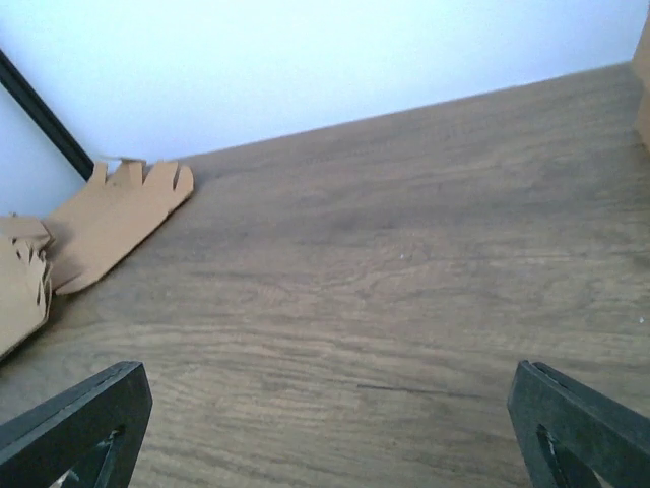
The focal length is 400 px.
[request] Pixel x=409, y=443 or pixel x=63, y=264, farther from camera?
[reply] Pixel x=63, y=264.
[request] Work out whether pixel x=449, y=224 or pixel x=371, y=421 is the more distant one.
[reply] Pixel x=449, y=224.
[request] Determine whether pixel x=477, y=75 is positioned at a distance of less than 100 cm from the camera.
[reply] Yes.
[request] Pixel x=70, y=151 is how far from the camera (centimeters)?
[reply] 82.6 cm.
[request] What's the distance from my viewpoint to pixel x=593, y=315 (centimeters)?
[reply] 23.3 cm.
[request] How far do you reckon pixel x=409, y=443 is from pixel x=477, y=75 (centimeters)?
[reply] 46.3 cm.
